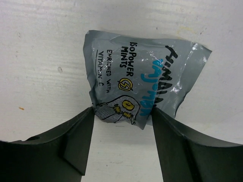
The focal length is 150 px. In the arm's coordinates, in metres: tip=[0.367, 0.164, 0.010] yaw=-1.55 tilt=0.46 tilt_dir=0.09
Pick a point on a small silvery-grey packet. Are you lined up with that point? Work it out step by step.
Small silvery-grey packet: at (140, 76)
Where the gripper would land: (123, 111)
Offset right in the image ≈ 0.015 m
Offset up in the image ≈ 0.044 m
Image right, in the arm's axes = (cos(yaw), sin(yaw)) = (cos(-1.55), sin(-1.55)) = (0.021, -1.000)
Image up, in the arm's axes = (-sin(yaw), cos(yaw)) = (1.000, 0.021)
Move = offset right * image right + offset up * image up = 0.015 * (0.021, -1.000) + 0.044 * (1.000, 0.021) = (0.044, -0.014) m
New position = tip + move = (0.367, 0.164) + (0.044, -0.014) = (0.411, 0.150) m
Distance to move = sqrt(0.044^2 + (-0.014)^2) = 0.046 m
Lined up (within 0.02 m)? 0.046 >= 0.02, so no
